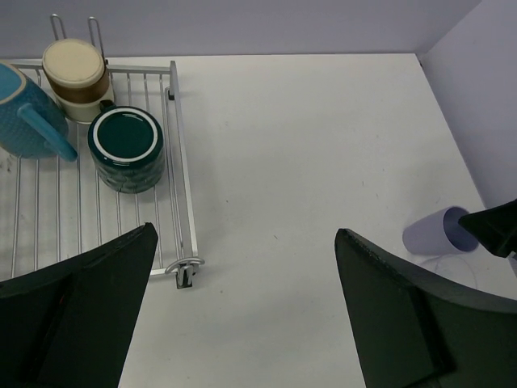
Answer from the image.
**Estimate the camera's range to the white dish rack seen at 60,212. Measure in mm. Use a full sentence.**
The white dish rack seen at 60,212 has a depth from the camera of 433 mm.

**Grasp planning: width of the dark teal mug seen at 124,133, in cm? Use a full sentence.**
To grasp the dark teal mug seen at 124,133, the gripper must open about 8.0 cm.

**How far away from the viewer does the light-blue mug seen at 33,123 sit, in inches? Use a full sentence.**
In camera coordinates, the light-blue mug seen at 33,123 has a depth of 13.3 in.

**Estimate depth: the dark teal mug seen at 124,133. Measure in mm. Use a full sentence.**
Relative to the camera, the dark teal mug seen at 124,133 sits at a depth of 362 mm.

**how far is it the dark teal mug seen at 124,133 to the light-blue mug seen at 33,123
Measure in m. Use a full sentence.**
Measured in 3D, the distance from the dark teal mug seen at 124,133 to the light-blue mug seen at 33,123 is 0.093 m.

